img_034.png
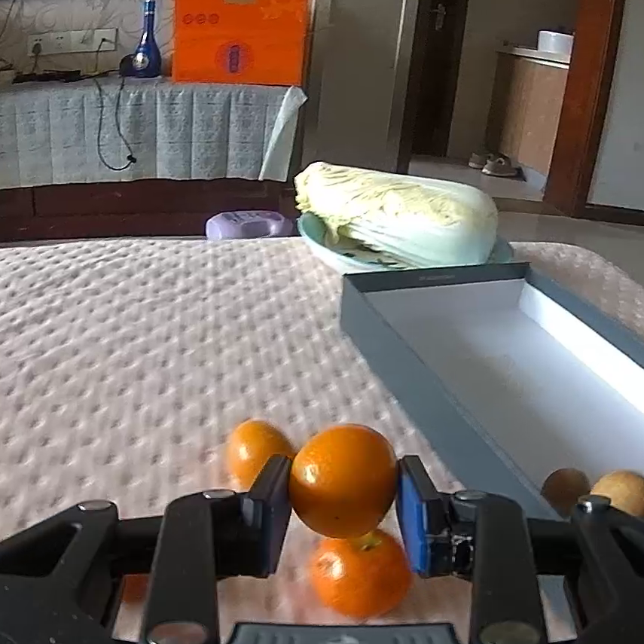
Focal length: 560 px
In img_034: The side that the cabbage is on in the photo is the right.
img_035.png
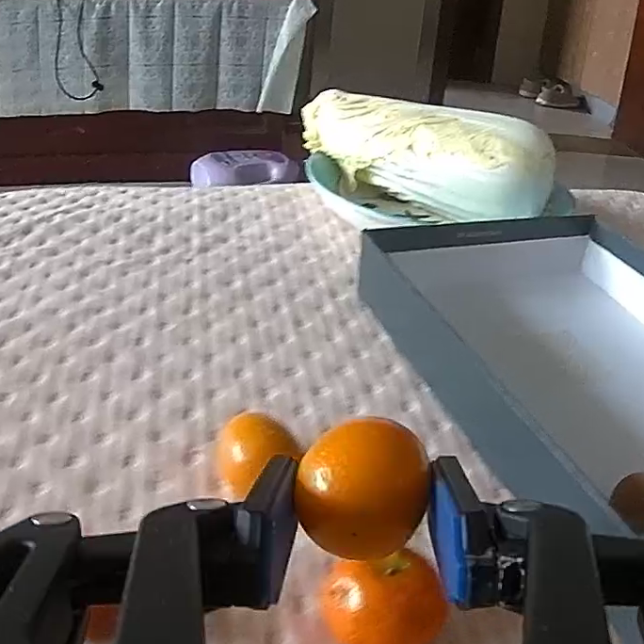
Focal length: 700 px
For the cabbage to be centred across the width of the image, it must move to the left.
